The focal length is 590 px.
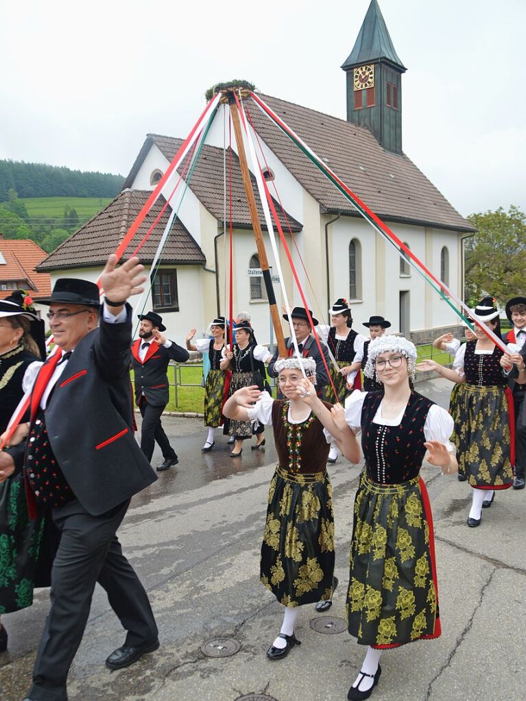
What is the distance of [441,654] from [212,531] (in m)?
2.45

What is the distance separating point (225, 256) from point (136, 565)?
634 inches

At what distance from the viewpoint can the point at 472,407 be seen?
5793mm

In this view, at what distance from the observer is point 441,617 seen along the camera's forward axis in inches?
147

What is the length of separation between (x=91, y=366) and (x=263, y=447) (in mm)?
5790

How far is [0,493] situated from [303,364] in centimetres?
190

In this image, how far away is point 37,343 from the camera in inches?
155

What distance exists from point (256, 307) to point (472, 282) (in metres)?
26.9

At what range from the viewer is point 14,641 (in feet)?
11.8

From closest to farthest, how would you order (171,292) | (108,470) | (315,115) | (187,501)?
(108,470) < (187,501) < (171,292) < (315,115)

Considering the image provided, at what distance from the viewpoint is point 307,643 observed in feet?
11.5

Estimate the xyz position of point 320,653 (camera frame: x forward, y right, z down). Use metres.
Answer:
(3.38, 0.33, 1.74)

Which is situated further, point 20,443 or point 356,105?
point 356,105

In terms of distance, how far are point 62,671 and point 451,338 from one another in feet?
14.9

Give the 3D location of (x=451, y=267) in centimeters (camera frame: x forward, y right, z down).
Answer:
(3169, 1012, -445)

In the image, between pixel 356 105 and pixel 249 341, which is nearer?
pixel 249 341

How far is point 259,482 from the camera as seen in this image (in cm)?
681

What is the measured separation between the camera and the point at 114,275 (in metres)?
2.60

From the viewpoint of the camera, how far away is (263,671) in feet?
10.5

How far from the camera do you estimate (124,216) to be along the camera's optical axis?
19.5 meters

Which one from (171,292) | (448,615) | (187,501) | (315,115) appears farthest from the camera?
(315,115)

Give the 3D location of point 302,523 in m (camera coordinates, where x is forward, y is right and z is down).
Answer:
(3.43, 0.23, 1.01)

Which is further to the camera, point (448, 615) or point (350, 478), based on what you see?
point (350, 478)
